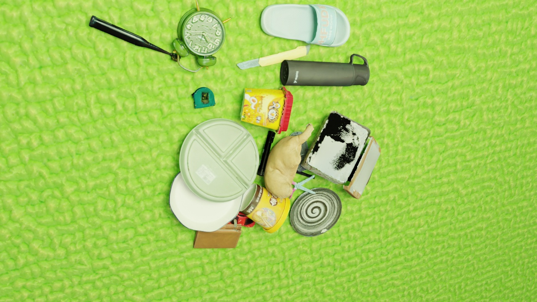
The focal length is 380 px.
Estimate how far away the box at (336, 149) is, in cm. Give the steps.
Endpoints: (314, 140), (372, 172)
Physical size ≈ 19.2 cm
Apparent size = √((372 - 314)² + (172 - 140)²) = 66 px
Depth = focal length · physical size / apparent size = 380 · 19.2 / 66 = 110.5 cm
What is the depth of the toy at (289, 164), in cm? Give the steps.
Endpoints: (309, 123), (283, 198)
Physical size ≈ 21.7 cm
Apparent size = √((309 - 283)² + (198 - 123)²) = 79 px
Depth = focal length · physical size / apparent size = 380 · 21.7 / 79 = 104.4 cm
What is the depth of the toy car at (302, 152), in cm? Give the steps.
Endpoints: (297, 131), (304, 170)
Physical size ≈ 11.8 cm
Apparent size = √((304 - 297)² + (170 - 131)²) = 40 px
Depth = focal length · physical size / apparent size = 380 · 11.8 / 40 = 112.1 cm
